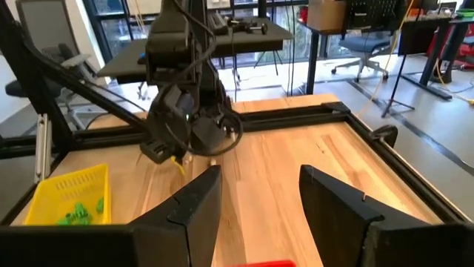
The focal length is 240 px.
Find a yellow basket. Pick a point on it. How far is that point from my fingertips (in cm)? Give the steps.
Where the fingertips would meet: pixel (264, 174), depth ≈ 10.9 cm
Yellow basket: pixel (81, 186), depth ≈ 44.7 cm
Forward = object depth - fingertip depth = 44.7 - 10.9 = 33.8 cm
Right of the fingertips ≈ -31.1 cm
Down from the fingertips ≈ 8.2 cm
Distance = √(forward² + right² + down²) = √(33.8² + (-31.1)² + 8.2²) = 46.7 cm
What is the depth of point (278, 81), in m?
3.124
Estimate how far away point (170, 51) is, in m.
0.356
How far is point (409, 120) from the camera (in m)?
2.251
